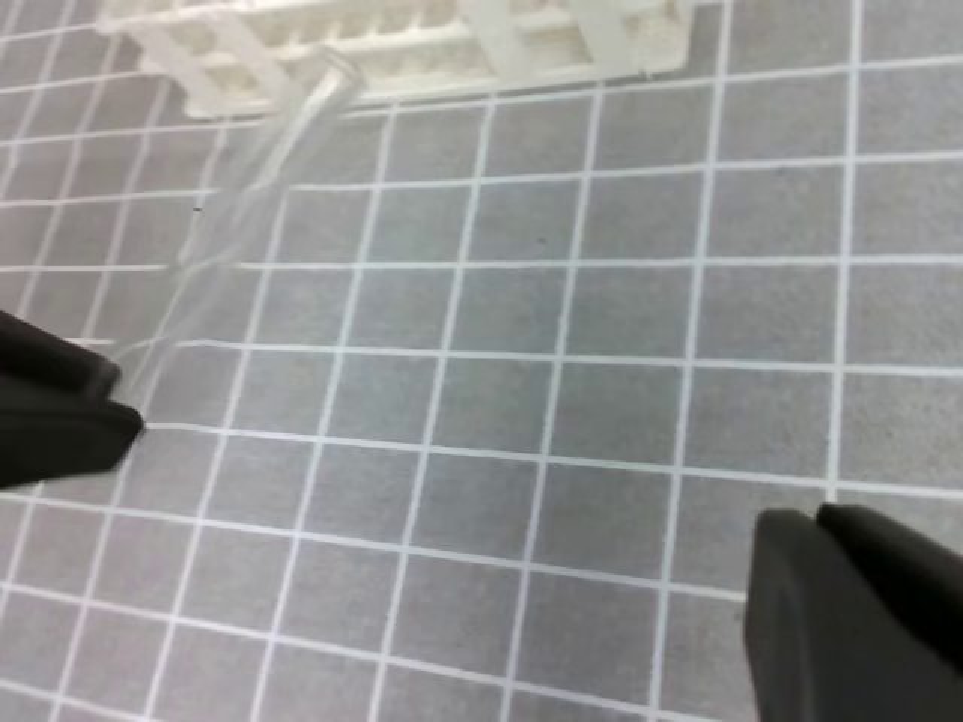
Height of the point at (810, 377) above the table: 0.000 m
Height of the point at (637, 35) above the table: 0.017 m
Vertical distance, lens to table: 0.306 m
